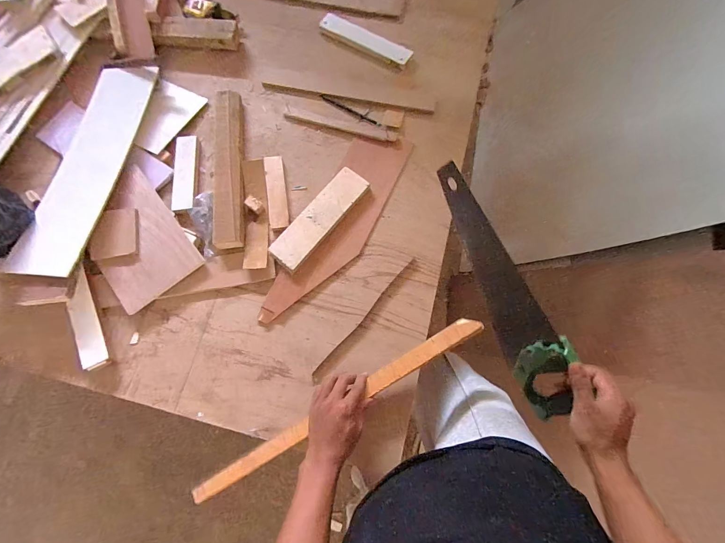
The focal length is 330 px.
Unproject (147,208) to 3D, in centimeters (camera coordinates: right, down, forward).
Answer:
(-44.7, -13.1, 69.3)

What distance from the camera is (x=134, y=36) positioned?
0.796m

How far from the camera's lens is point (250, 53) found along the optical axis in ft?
2.710

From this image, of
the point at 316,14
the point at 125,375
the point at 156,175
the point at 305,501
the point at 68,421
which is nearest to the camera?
the point at 305,501

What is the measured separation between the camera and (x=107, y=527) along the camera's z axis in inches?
50.35

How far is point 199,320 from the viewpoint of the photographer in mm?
661

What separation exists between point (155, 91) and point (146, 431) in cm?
129.1

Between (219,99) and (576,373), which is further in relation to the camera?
(219,99)

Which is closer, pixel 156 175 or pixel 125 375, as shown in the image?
pixel 125 375

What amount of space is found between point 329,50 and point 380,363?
2.506 feet

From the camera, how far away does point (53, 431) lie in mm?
1306

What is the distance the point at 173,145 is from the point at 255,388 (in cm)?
56.7

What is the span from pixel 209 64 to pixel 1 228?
0.556 meters

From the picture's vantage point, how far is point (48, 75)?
75.9 cm

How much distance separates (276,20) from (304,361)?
0.832 metres

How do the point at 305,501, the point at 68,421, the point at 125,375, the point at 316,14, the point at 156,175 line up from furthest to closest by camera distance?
the point at 68,421 → the point at 316,14 → the point at 156,175 → the point at 125,375 → the point at 305,501

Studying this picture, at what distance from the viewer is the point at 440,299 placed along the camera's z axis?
2.147 feet

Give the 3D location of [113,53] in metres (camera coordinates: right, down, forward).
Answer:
(-0.614, -0.538, 0.823)

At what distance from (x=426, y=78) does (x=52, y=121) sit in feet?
2.848

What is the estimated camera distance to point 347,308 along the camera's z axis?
2.165ft

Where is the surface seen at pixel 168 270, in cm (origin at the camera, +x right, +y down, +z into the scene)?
(-39.0, -0.1, 66.8)

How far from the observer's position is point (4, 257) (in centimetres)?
64.7

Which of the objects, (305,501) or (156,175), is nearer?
(305,501)
